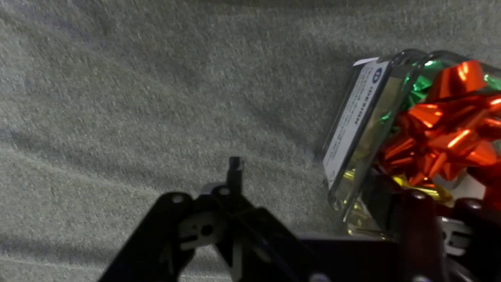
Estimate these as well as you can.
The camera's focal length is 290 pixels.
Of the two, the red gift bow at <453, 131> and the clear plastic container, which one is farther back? the clear plastic container
